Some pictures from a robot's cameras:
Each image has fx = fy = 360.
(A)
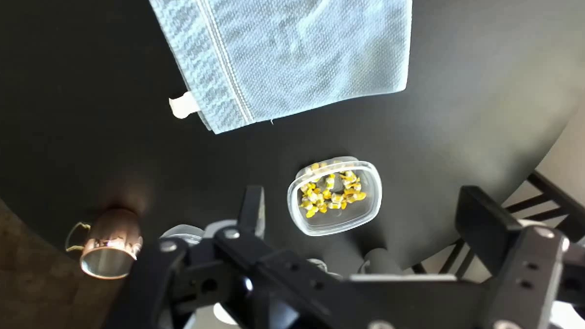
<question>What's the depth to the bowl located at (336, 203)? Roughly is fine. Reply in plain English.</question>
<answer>Approximately 75 cm.</answer>
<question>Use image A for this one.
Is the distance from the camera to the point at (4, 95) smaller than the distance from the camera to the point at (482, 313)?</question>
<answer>No</answer>
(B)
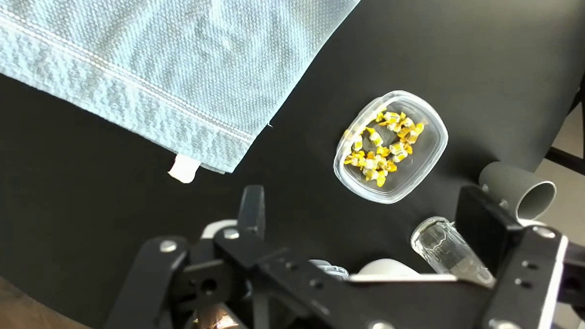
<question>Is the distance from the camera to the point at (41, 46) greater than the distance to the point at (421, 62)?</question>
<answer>No</answer>
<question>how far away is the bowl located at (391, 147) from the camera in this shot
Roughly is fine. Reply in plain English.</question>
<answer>Approximately 62 cm.</answer>
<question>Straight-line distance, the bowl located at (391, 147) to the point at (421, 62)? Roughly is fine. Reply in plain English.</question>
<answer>Estimated: 15 cm.</answer>
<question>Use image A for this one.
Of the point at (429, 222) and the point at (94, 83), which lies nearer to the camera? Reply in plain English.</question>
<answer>The point at (94, 83) is closer.</answer>
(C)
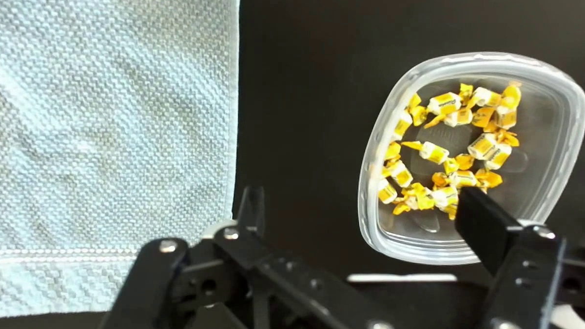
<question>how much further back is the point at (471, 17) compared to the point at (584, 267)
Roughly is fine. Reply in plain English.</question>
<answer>It's 18 cm deeper.</answer>
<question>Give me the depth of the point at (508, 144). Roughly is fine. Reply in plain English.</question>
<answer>Depth: 33 cm.</answer>
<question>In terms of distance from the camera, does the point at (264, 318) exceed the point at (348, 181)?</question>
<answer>No</answer>
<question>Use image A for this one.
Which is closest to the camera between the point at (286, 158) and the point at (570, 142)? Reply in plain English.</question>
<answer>Going with the point at (286, 158).</answer>
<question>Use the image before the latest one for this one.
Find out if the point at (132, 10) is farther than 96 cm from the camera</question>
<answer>No</answer>
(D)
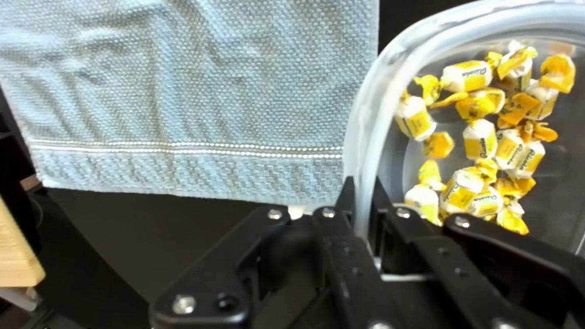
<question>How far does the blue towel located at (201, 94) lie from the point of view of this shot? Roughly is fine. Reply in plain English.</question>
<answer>It's about 36 cm away.</answer>
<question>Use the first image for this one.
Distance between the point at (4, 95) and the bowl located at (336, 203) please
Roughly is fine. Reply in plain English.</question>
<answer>It comes to 58 cm.</answer>
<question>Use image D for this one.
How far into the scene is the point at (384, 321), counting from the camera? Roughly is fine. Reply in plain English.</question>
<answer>Its depth is about 7 cm.</answer>
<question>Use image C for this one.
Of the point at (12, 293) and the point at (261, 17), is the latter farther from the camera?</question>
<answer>No</answer>
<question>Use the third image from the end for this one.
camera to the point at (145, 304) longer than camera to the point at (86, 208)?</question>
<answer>No</answer>
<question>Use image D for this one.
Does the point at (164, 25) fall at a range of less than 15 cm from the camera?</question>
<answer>No</answer>
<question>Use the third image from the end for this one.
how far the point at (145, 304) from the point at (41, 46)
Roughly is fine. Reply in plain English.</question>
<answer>Somewhere around 42 cm.</answer>
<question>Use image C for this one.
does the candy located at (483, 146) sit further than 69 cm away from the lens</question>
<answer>No</answer>
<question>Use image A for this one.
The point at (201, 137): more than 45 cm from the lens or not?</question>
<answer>Yes</answer>
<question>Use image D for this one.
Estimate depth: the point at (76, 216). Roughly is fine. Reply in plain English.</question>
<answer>Looks like 47 cm.</answer>
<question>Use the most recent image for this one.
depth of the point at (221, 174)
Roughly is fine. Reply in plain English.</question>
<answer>The camera is 39 cm from the point at (221, 174).</answer>
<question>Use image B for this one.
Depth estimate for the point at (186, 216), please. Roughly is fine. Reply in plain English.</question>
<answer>It's about 58 cm away.</answer>
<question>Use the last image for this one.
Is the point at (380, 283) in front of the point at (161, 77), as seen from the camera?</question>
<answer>Yes</answer>
